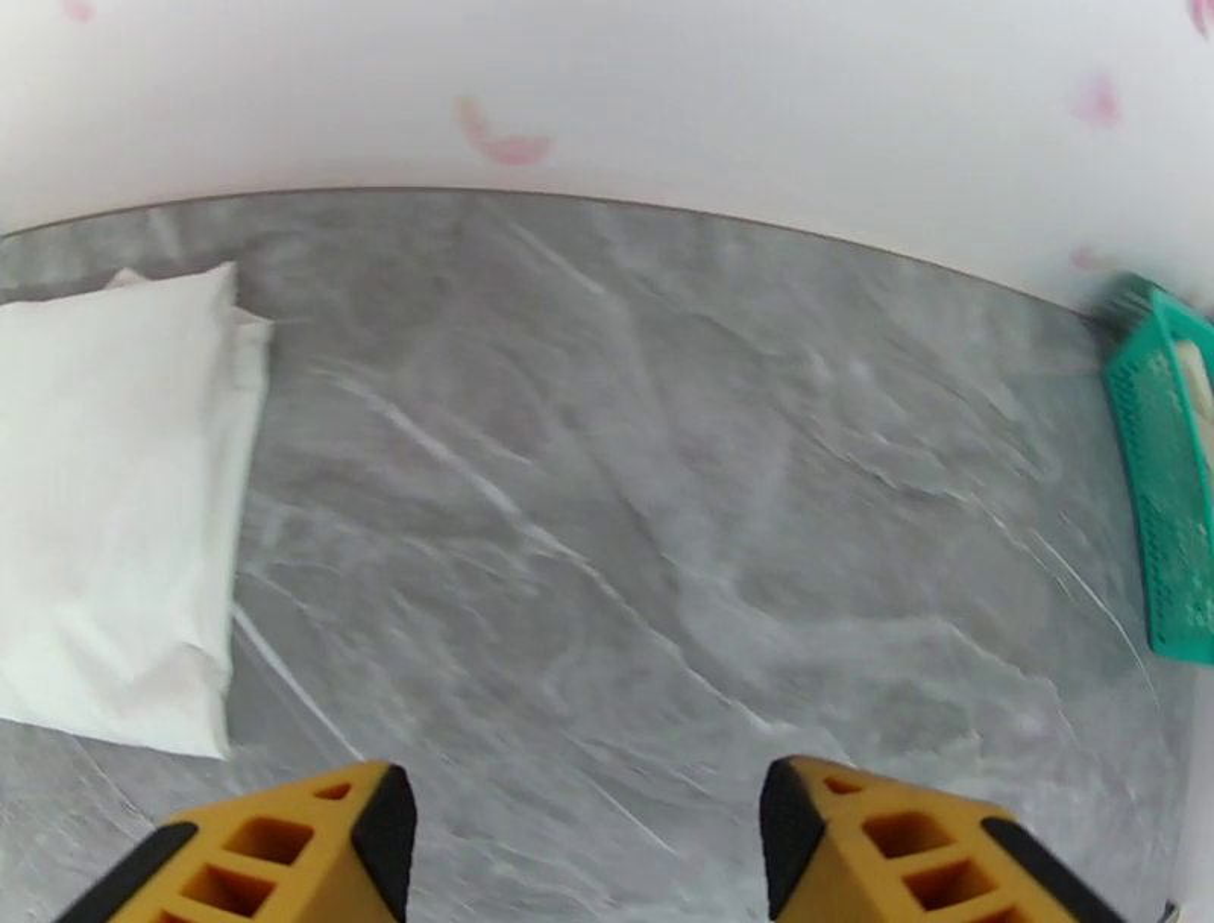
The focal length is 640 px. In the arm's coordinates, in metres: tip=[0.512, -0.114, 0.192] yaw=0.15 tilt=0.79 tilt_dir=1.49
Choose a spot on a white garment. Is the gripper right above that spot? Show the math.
White garment: at (132, 383)
Where the gripper would land: (495, 705)
Offset right in the picture ≈ -0.175 m
Offset up in the picture ≈ 0.124 m
Picture right, in the arm's axes = (cos(yaw), sin(yaw)) = (cos(0.15), sin(0.15)) = (0.989, 0.149)
Picture up, in the arm's axes = (-sin(yaw), cos(yaw)) = (-0.149, 0.989)
Move = offset right × picture right + offset up × picture up = -0.175 × (0.989, 0.149) + 0.124 × (-0.149, 0.989) = (-0.192, 0.097) m
New position = tip + move = (0.512, -0.114) + (-0.192, 0.097) = (0.320, -0.017) m
Distance to move = √((-0.192)² + 0.097²) = 0.215 m
Lined up (within 0.02 m)? 0.215 ≥ 0.02, so no
